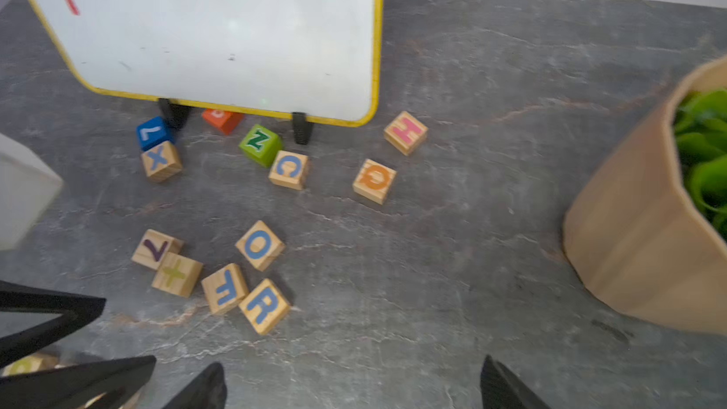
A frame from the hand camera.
Which side, right or left, should the arm veer to avoid clipping the leafy plant pot at (650, 257)?
[A] left
[B] right
=> [A] left
In a right-to-left scan of the image, is the blue-lettered cube at (225, 286) met after or before the midpoint?
[A] after
[B] before
=> [A] after
